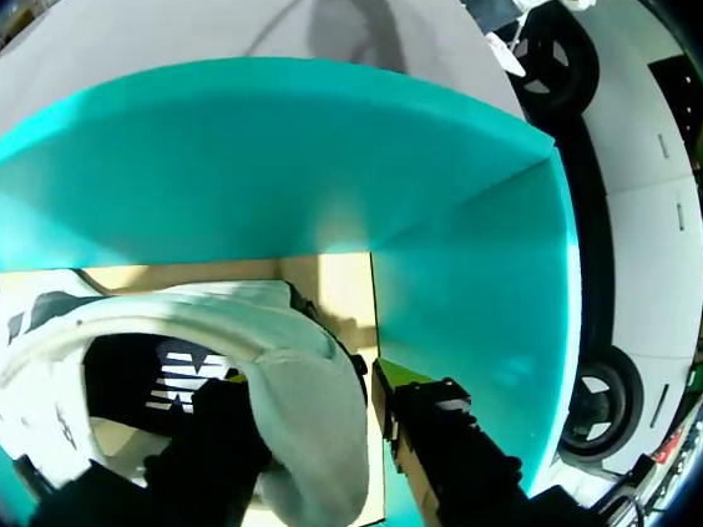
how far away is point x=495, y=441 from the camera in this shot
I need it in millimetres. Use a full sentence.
The camera is separated from point x=495, y=441 by 74 millimetres.
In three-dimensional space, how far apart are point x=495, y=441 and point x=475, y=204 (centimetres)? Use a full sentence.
In the real scene, point x=495, y=441 and point x=475, y=204 are separated by 9.2 centimetres, point to point.
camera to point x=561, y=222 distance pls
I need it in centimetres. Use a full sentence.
In camera coordinates, point x=561, y=222 has a depth of 5.5 centimetres.
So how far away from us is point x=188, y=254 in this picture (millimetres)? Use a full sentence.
The distance between the lens and point x=188, y=254 is 118 millimetres.
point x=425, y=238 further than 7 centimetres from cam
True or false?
true
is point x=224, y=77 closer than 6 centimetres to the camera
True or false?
true
